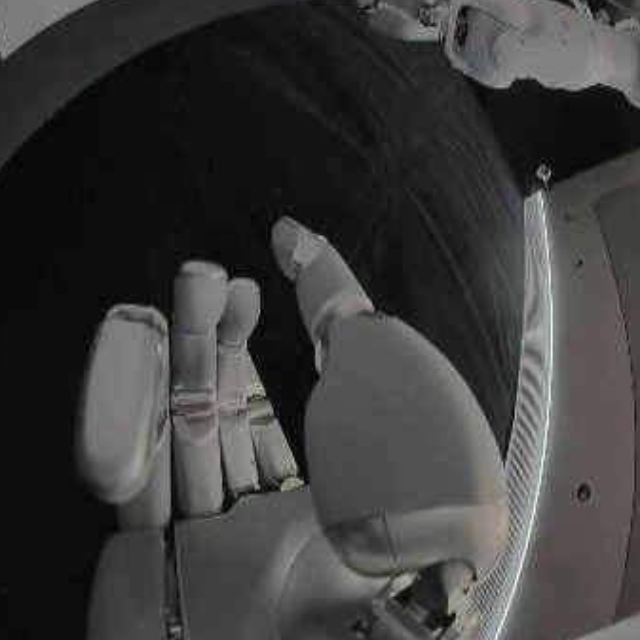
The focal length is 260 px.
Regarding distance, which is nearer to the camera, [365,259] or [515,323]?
[365,259]

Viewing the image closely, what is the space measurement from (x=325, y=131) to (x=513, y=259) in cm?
172.7

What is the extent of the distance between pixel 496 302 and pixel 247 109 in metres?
1.565

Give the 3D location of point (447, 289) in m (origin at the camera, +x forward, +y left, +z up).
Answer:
(1.107, -0.585, 0.116)

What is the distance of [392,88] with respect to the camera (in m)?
1.067

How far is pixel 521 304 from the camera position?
1.693 m

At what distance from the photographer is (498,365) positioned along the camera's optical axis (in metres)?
1.359

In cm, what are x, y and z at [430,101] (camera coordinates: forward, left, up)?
(125.3, -65.8, 103.7)

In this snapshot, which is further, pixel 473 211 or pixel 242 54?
pixel 473 211

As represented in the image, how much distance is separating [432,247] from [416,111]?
63.6 centimetres

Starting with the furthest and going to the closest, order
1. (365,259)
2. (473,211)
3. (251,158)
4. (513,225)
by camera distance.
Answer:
(513,225) > (473,211) > (365,259) > (251,158)

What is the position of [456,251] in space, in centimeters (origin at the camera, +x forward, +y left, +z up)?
(118.4, -68.7, 28.0)

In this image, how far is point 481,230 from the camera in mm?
1382

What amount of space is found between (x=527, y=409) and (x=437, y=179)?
4.570 feet

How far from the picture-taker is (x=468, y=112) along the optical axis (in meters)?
1.570

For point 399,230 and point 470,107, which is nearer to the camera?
point 399,230

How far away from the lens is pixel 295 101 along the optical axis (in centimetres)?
77.8

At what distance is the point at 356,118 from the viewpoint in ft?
3.003

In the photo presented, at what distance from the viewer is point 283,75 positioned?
76.3 centimetres

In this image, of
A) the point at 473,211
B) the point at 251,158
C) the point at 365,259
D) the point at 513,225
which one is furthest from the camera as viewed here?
the point at 513,225

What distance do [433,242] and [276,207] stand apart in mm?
739

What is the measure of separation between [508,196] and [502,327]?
3.510 feet

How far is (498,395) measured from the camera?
1344mm
